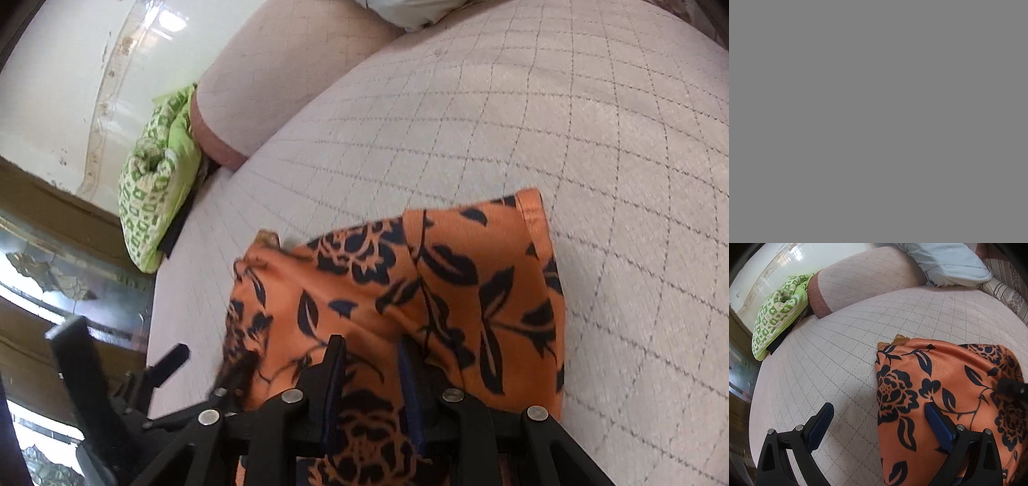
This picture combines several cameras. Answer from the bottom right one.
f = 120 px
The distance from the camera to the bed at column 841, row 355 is 250mm.
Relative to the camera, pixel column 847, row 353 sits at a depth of 247mm.
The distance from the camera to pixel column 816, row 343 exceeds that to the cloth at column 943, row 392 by 216mm.
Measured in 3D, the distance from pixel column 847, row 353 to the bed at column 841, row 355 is 16mm.
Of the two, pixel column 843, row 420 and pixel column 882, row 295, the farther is pixel column 882, row 295.
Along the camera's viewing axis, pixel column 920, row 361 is 129mm out.
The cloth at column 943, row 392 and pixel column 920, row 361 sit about 46mm from each other.
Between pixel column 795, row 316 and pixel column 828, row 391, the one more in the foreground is pixel column 828, row 391.
